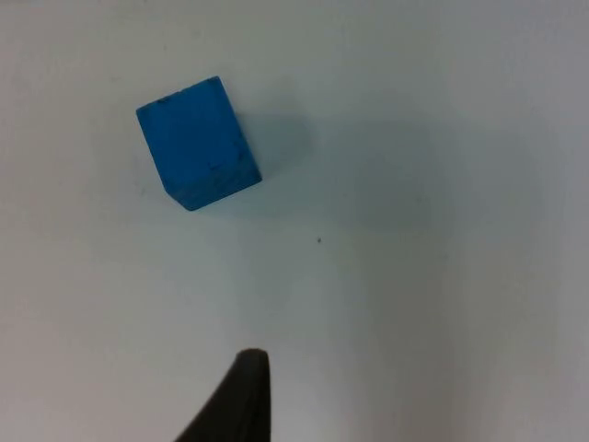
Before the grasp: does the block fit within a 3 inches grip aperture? yes
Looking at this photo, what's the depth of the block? 11.6 inches
